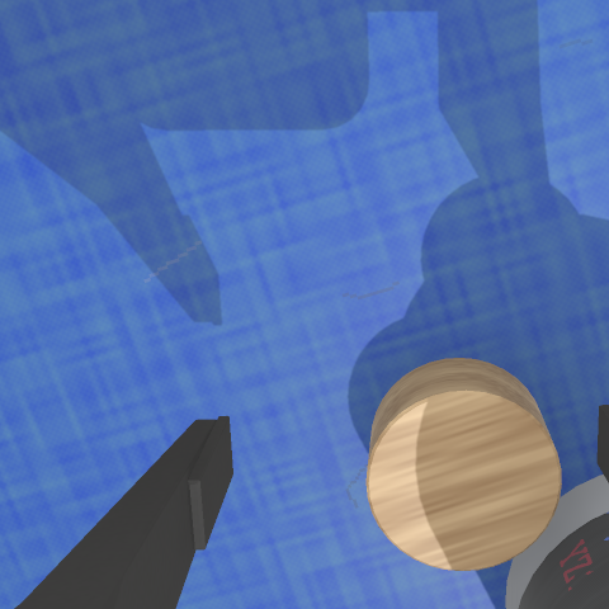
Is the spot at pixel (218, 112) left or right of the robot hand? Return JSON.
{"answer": "left"}

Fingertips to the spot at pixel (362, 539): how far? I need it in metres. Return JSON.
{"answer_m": 0.051}

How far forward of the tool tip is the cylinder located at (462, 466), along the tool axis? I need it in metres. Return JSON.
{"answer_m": 0.013}

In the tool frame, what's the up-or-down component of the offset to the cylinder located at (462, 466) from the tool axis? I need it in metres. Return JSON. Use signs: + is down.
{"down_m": 0.011}

